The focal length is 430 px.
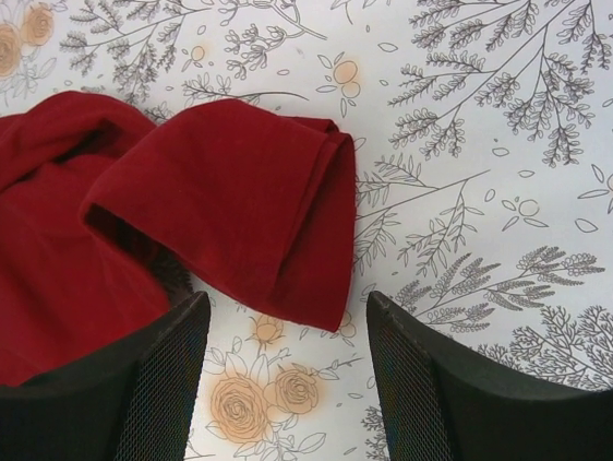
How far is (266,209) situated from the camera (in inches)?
7.56

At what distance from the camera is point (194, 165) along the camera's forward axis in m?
0.185

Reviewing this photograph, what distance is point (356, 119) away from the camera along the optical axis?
228 millimetres

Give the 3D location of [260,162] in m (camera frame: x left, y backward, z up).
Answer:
(0.021, -0.197, 0.031)

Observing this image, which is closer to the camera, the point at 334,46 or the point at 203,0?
the point at 334,46

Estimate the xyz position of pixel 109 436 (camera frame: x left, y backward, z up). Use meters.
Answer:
(0.032, -0.067, -0.034)

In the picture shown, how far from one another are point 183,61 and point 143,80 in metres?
0.032

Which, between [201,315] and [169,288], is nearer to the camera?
[201,315]

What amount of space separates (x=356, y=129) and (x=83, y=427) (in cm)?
19.6

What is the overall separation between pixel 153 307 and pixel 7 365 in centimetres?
17.6

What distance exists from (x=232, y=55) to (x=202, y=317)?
0.571 ft

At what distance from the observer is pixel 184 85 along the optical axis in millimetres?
263

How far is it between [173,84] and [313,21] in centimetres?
9.4

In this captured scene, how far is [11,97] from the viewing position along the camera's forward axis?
31.4 centimetres

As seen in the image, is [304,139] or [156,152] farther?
[304,139]

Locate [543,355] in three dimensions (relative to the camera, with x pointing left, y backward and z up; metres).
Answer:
(-0.111, -0.200, -0.058)

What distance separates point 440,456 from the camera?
7.6cm

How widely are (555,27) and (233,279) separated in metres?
0.181

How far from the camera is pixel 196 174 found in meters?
0.183

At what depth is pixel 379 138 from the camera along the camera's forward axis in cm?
22.4

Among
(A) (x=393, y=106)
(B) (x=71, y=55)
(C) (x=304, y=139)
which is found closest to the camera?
(C) (x=304, y=139)

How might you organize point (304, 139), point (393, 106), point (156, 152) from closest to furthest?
point (156, 152) < point (304, 139) < point (393, 106)

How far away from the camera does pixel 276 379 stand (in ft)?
0.808
